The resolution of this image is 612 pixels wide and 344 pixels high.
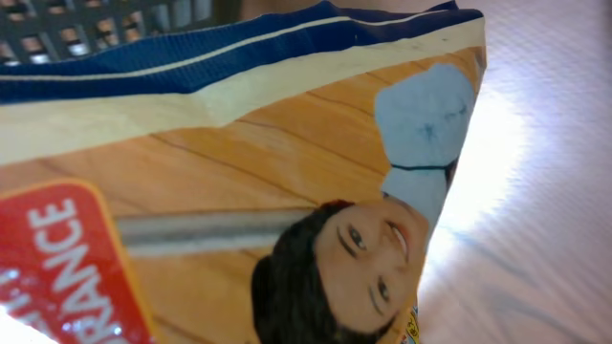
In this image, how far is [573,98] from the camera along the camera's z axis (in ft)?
0.502

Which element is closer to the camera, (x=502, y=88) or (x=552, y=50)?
(x=552, y=50)

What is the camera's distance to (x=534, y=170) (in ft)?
0.596

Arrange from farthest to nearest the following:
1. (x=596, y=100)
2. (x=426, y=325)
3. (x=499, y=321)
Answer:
(x=426, y=325), (x=499, y=321), (x=596, y=100)

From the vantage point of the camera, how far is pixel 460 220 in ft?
0.775

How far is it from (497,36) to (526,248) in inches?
5.45

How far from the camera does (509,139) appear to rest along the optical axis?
0.606ft

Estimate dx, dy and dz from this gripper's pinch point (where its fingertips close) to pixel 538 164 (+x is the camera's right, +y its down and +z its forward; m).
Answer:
(0.136, -0.038, 0.083)

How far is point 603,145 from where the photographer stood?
15.2 cm

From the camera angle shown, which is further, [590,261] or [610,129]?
[590,261]

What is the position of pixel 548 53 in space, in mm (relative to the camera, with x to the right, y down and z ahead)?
(122, -58, 153)

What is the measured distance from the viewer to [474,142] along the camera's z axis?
201mm

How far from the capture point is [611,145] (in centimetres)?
15.0

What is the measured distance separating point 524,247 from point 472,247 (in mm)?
38

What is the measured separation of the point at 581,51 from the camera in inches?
5.64

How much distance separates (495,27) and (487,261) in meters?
0.166

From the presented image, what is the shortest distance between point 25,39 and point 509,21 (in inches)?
11.83

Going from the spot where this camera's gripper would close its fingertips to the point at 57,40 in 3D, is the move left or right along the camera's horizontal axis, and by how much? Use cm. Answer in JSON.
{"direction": "left", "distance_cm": 17.8}

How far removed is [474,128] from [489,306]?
155 mm

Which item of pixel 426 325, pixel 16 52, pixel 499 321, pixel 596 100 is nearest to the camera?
pixel 596 100

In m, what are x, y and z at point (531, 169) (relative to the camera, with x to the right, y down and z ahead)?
(0.135, -0.001, 0.182)

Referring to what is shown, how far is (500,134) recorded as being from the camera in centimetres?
18.7

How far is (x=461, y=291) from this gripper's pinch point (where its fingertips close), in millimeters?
233

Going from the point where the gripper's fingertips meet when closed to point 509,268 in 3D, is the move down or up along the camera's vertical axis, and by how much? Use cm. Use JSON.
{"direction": "down", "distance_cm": 3.5}

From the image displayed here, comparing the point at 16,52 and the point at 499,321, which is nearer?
the point at 16,52

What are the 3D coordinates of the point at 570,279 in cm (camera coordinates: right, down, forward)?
(16.7, 6.8, 19.3)

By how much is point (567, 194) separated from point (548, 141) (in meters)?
0.033
